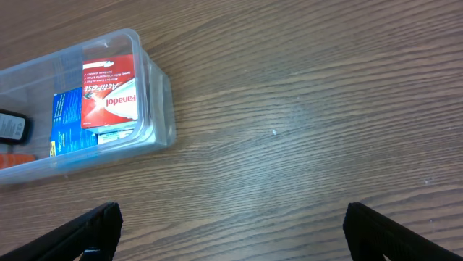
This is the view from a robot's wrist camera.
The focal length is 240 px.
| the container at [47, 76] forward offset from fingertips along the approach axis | 24.3 cm |
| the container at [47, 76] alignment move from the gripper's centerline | 24.9 cm left; 0.5 cm up |
